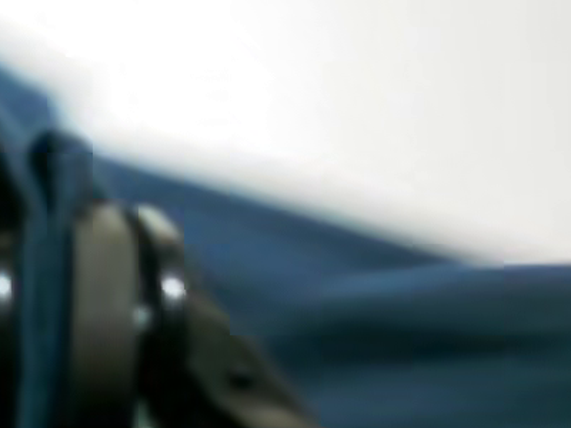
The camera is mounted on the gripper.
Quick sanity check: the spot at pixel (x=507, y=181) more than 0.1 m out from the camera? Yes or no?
Yes.
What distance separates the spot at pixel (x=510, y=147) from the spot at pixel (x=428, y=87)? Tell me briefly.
Looks like 0.029 m.
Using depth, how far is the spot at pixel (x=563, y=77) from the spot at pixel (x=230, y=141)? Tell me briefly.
0.106 m or so.
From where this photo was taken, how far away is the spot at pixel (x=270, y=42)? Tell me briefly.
Roughly 0.258 m from the viewpoint.
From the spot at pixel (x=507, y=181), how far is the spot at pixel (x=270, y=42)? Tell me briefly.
roughly 0.081 m
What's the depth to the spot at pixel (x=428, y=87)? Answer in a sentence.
The camera is 0.262 m from the spot at pixel (x=428, y=87).
